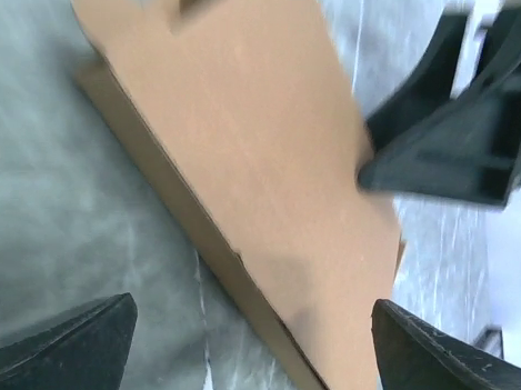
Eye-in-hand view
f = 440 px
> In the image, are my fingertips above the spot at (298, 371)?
Yes.
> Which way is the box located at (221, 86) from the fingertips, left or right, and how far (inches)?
Probably 0.4 in to the left.
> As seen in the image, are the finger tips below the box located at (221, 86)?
Yes.
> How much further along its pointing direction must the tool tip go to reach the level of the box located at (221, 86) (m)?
0.058 m from the fingertips.
